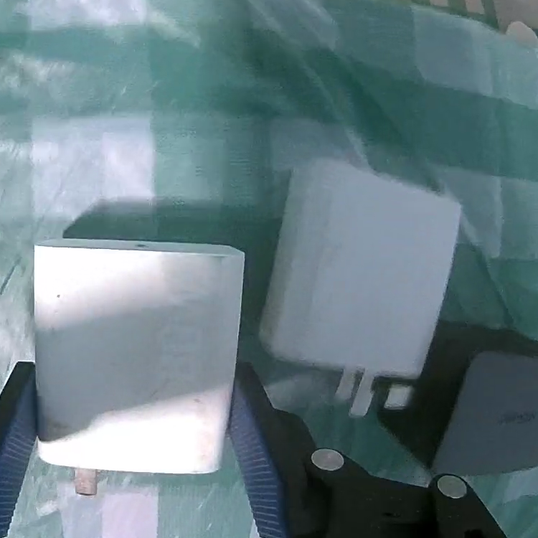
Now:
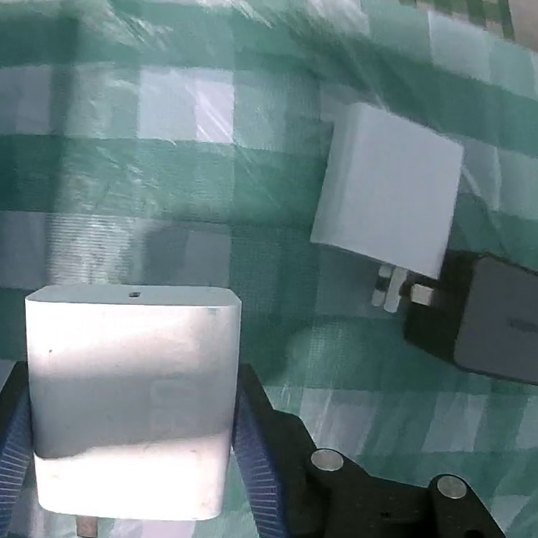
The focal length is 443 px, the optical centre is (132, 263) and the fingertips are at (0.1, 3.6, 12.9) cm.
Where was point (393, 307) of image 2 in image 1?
[363, 408]
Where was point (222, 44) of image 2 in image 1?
[133, 79]
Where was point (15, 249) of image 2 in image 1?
out of view
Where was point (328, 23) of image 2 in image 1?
[278, 34]
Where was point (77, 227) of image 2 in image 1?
out of view
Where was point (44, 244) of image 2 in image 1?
out of view
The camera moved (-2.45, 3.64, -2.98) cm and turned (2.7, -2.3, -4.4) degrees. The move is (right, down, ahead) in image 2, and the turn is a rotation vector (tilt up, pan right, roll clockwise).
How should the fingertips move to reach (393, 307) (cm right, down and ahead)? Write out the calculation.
Match in image 1: (363, 408)
Lens distortion: too large to triangulate
Estimated depth ≈ 14.2 cm
Right of the camera ≈ 9.6 cm
Down from the camera ≈ 1.6 cm
From the fingertips = (right, down, depth) - fingertips = (9.6, 1.6, 14.2) - (0.1, 3.6, 12.9) = (9.5, -2.0, 1.3) cm
Would closing now pinch that exact spot? no
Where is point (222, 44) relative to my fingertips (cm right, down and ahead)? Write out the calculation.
Match in image 1: (133, 79)
Lens distortion: too large to triangulate
Estimated depth ≈ 15.2 cm
Right of the camera ≈ 3.4 cm
Down from the camera ≈ -8.4 cm
From the fingertips = (right, down, depth) - fingertips = (3.4, -8.4, 15.2) - (0.1, 3.6, 12.9) = (3.3, -12.0, 2.3) cm
Would closing now pinch that exact spot? no
